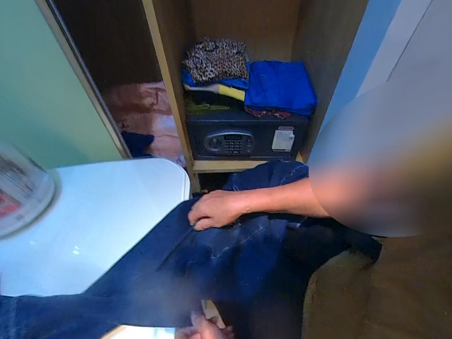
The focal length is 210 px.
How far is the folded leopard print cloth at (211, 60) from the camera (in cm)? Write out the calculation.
Endpoints: (182, 61), (248, 61)
Physical span ≈ 20.2 cm
Apparent span = 248 - 182 = 66 px
Distance = focal length · physical span / apparent span = 210 · 20.2 / 66 = 64.3 cm
